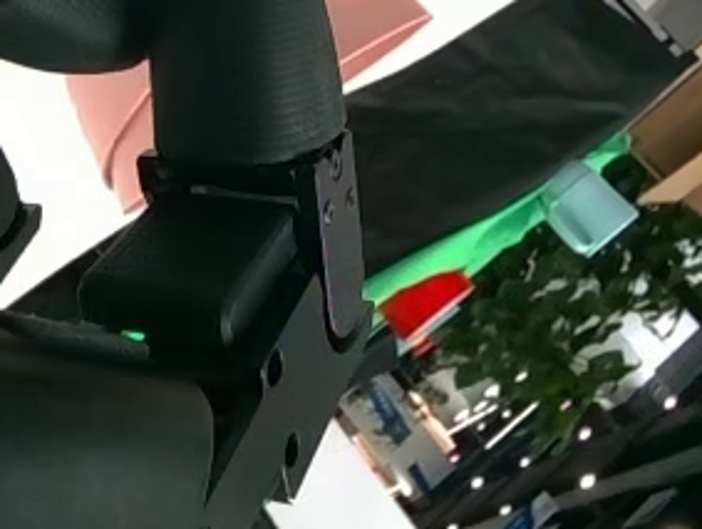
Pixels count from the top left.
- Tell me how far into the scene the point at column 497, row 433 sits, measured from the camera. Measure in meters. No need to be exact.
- Approximately 4.9 m.
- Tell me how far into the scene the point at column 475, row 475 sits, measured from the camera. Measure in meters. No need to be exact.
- Approximately 5.1 m.
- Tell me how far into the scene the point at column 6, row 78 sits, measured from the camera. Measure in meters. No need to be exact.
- Approximately 0.3 m.
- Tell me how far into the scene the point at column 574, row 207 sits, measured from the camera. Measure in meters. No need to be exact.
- Approximately 1.1 m.
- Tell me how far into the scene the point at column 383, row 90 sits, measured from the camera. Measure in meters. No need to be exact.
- Approximately 1.0 m.
